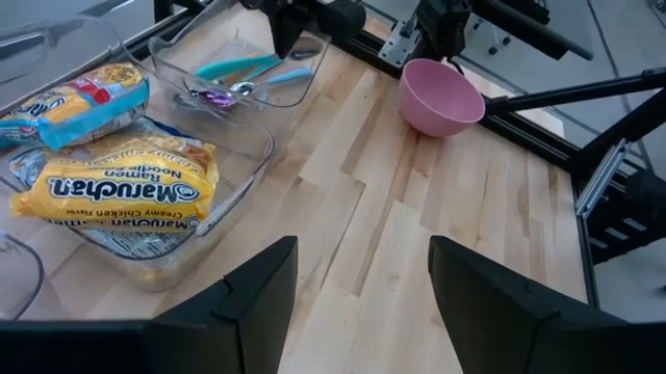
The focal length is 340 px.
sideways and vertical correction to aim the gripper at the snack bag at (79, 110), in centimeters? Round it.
left 22; up 2

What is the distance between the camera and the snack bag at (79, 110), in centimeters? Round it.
28

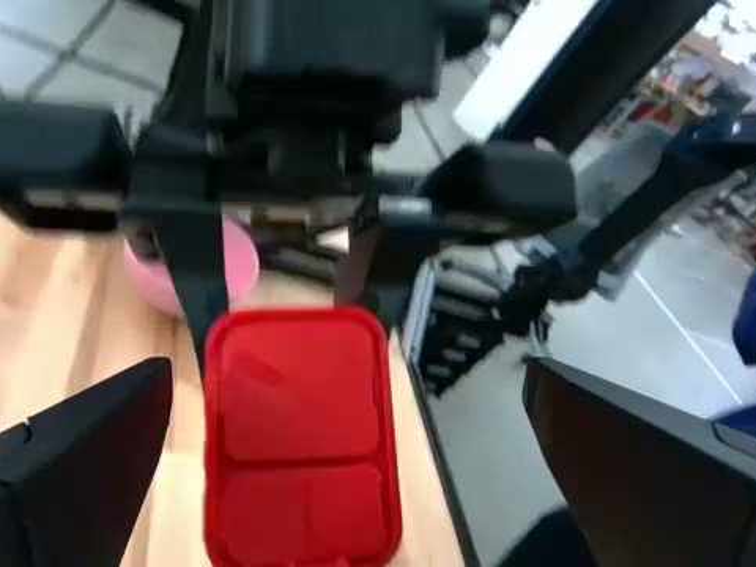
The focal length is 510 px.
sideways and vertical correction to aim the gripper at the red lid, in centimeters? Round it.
left 1; down 3

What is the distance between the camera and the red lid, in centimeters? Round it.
12

